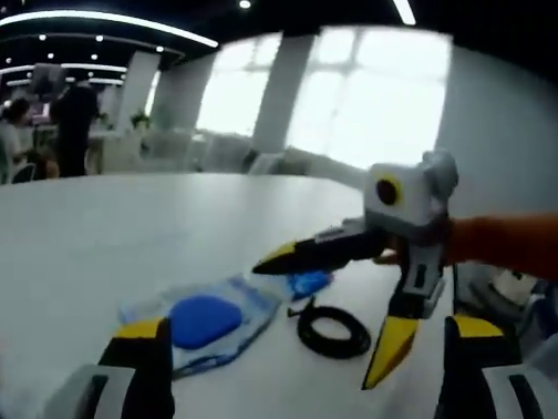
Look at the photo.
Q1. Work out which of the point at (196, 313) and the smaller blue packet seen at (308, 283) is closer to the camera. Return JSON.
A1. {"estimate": "point at (196, 313)"}

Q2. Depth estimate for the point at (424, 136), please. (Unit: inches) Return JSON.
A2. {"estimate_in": 73.1}

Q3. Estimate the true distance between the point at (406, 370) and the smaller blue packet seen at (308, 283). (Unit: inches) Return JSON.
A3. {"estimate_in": 9.0}

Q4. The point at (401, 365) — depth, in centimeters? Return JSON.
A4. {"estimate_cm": 24.6}

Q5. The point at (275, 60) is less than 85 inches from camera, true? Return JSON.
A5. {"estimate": false}

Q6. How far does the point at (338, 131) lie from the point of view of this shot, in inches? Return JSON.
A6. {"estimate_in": 97.3}

